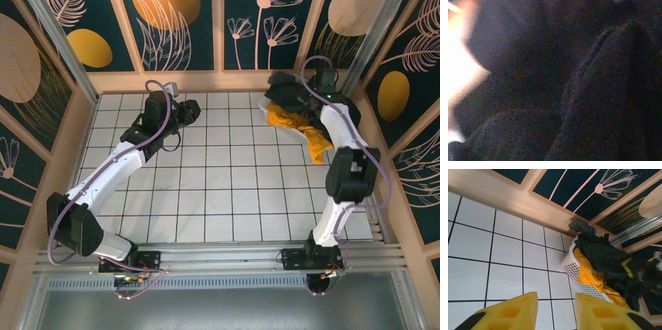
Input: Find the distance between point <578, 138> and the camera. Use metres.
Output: 0.067
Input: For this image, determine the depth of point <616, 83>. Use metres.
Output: 0.071
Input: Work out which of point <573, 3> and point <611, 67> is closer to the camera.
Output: point <611, 67>
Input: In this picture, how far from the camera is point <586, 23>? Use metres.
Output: 0.215
